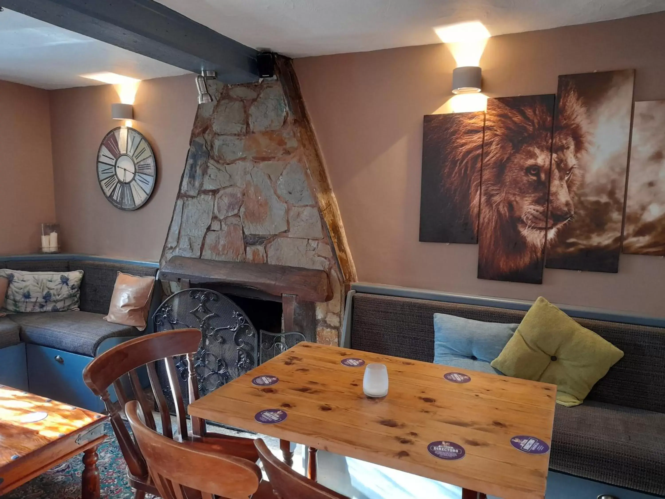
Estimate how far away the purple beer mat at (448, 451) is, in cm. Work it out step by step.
Opposite edges: (427, 448), (465, 453)
Physical span ≈ 10.3 cm
Apparent span = sqrt((465 - 427)^2 + (453 - 448)^2) = 38 px
Focal length ≈ 470 px
Depth = focal length * physical span / apparent span = 470 * 10.3 / 38 = 127.4 cm
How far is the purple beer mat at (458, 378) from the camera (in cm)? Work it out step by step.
Opposite edges: (443, 375), (470, 379)
Physical span ≈ 10.3 cm
Apparent span = sqrt((470 - 443)^2 + (379 - 375)^2) = 27 px
Depth = focal length * physical span / apparent span = 470 * 10.3 / 27 = 179.3 cm
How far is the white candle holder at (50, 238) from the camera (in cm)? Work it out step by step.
Opposite edges: (49, 223), (49, 252)
Physical span ≈ 26.0 cm
Apparent span = 252 - 223 = 29 px
Depth = focal length * physical span / apparent span = 470 * 26.0 / 29 = 421.4 cm
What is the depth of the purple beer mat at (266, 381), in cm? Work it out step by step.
Opposite edges: (251, 380), (278, 380)
Physical span ≈ 10.0 cm
Apparent span = 278 - 251 = 27 px
Depth = focal length * physical span / apparent span = 470 * 10.0 / 27 = 174.1 cm
